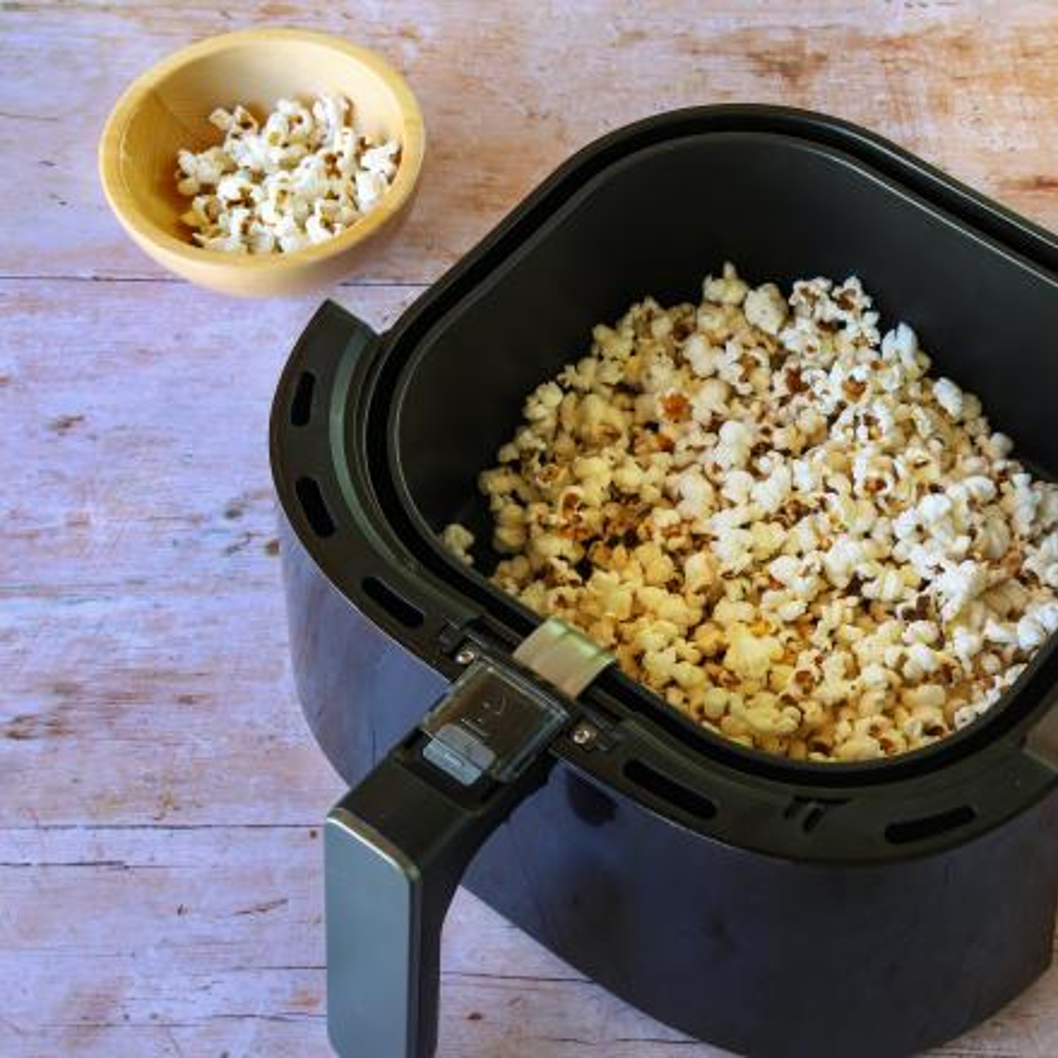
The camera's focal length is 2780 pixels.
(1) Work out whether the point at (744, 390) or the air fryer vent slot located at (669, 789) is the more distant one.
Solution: the point at (744, 390)
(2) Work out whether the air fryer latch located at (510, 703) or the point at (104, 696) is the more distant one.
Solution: the point at (104, 696)
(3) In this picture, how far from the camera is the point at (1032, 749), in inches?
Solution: about 32.6 in
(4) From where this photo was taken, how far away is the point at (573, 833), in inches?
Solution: about 32.8 in
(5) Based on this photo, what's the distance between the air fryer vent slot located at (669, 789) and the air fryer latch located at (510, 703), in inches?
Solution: about 2.1 in
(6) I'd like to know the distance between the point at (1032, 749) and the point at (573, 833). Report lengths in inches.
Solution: about 5.5 in
